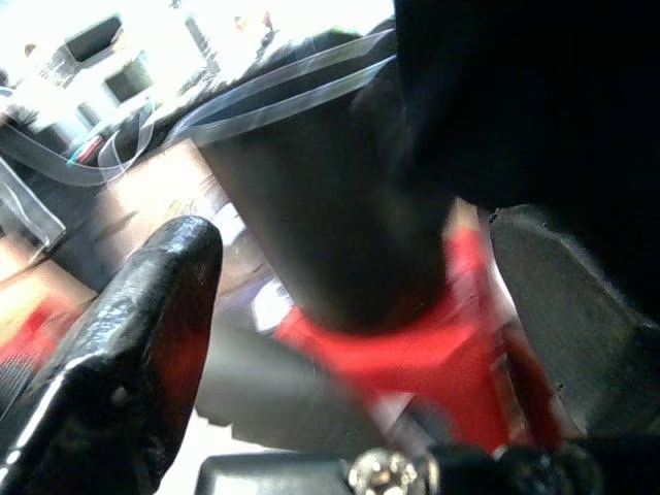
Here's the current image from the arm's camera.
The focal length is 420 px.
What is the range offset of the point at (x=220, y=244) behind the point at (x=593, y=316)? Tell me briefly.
Estimated 2.8 centimetres.
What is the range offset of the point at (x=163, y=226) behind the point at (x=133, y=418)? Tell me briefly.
Estimated 2.5 centimetres.
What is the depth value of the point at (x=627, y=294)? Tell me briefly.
6.0 centimetres from the camera.
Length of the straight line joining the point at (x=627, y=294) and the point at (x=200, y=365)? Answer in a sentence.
That's roughly 7.6 centimetres.
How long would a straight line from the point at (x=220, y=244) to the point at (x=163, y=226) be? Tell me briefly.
Approximately 1.4 centimetres.
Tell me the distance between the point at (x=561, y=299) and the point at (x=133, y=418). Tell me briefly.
About 7.7 centimetres apart.
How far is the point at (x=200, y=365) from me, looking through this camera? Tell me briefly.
Close to 7.9 centimetres.
